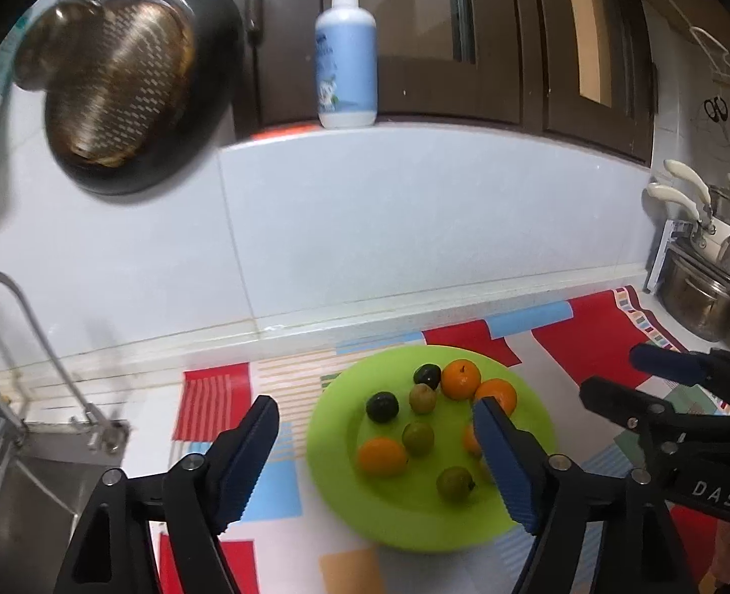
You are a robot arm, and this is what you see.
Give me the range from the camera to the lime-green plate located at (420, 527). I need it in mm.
172 millimeters
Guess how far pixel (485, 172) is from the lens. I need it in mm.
301 millimeters
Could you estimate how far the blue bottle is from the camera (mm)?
222 millimeters
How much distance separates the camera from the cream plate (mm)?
can't see any cream plate
